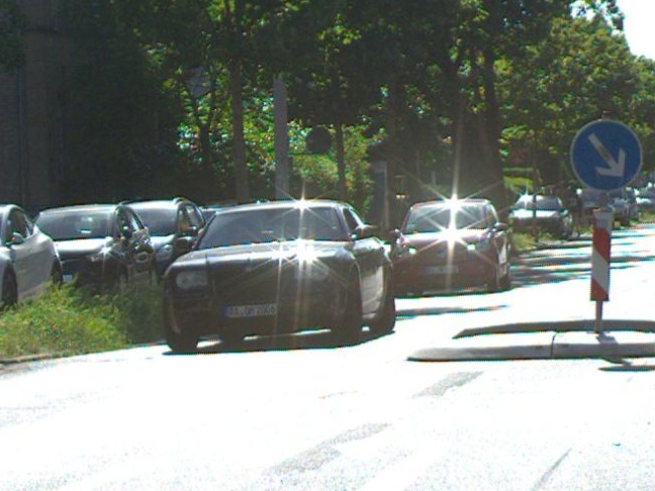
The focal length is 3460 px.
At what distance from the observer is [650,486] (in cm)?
1623

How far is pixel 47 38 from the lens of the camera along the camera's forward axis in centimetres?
7549

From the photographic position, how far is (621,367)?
26.4 meters

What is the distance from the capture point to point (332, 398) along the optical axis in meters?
23.7

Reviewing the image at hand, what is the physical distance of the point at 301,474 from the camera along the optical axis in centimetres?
1722

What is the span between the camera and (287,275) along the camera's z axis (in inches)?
1336
